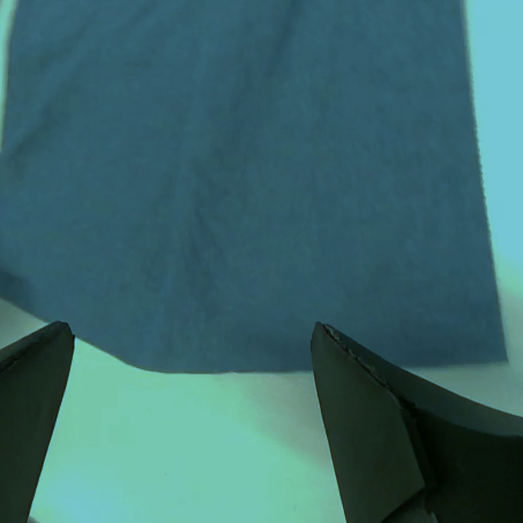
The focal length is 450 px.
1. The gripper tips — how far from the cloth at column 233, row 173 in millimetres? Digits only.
199
